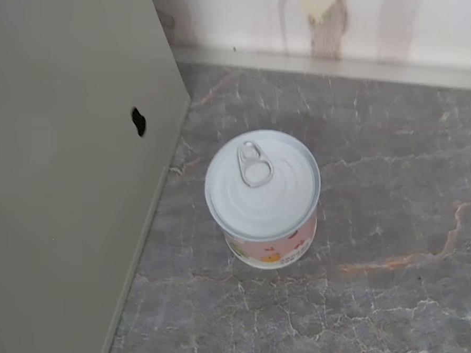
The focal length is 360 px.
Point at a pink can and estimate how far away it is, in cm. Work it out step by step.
Pixel: (263, 197)
Edges: (204, 191), (318, 205)
Size in pixels = sqrt((318 - 204)**2 + (205 - 191)**2) = 115 px
True size ~ 7.4 cm
Depth = focal length * true size / size in pixels = 360 * 7.4 / 115 = 23.2 cm
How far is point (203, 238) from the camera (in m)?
0.285
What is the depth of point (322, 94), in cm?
34.1
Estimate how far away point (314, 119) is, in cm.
32.8
